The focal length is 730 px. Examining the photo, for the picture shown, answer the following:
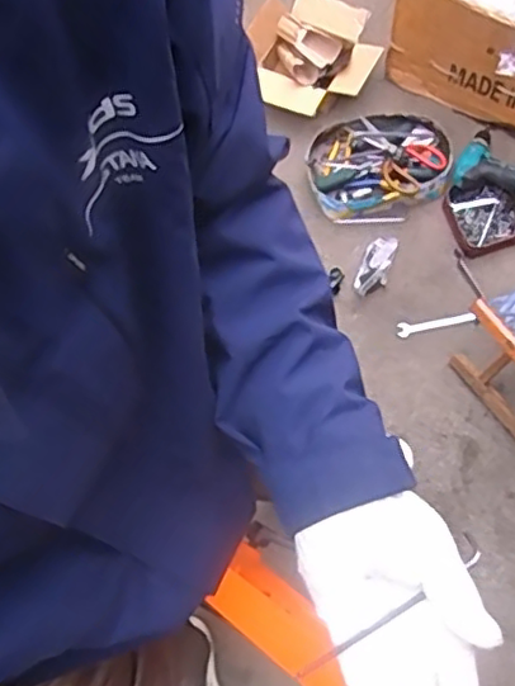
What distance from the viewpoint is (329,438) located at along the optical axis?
1.423ft

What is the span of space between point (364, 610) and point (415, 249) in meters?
1.215

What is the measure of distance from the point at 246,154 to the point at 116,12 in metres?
0.168

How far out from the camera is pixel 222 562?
1.851ft

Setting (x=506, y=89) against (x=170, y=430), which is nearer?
(x=170, y=430)

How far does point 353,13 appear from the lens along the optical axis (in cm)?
170.7

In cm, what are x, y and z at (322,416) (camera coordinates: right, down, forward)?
(4.0, 4.4, 43.7)

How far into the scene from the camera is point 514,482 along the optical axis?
4.436 feet

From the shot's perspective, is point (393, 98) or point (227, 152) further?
point (393, 98)

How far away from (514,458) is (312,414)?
1.054 meters

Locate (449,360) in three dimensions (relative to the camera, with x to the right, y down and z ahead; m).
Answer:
(0.388, 0.036, 1.446)

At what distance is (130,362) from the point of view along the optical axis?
382mm

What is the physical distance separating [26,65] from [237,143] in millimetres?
184

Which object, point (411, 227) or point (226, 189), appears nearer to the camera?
point (226, 189)

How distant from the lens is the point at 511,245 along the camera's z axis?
60.02 inches

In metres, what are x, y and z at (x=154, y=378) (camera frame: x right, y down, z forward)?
(-0.057, 0.020, 0.409)

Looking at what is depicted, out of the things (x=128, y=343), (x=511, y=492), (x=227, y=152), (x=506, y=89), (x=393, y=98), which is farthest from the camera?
(x=393, y=98)

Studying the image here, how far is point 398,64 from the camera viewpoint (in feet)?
5.509

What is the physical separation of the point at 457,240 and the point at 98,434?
4.311 feet

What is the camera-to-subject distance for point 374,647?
0.454 m

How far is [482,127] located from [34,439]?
1.546 metres

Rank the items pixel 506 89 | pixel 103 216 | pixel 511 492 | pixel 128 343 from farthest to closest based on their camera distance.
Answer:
1. pixel 506 89
2. pixel 511 492
3. pixel 128 343
4. pixel 103 216

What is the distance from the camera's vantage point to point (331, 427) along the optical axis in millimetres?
436
